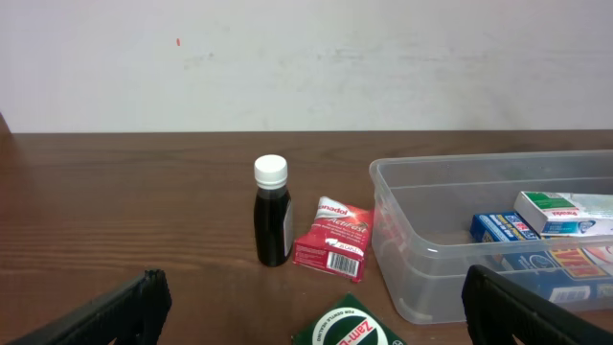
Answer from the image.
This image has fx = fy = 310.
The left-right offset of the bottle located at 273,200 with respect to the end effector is 31 mm to the left.
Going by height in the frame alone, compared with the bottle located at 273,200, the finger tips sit lower.
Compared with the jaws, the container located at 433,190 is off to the right.
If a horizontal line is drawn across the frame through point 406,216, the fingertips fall below it.
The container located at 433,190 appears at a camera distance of 312 mm.
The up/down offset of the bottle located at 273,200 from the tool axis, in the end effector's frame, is 75 mm down.
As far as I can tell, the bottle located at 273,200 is 283 mm from the camera.
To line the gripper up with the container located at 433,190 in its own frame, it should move 126 mm to the right and 80 mm down.
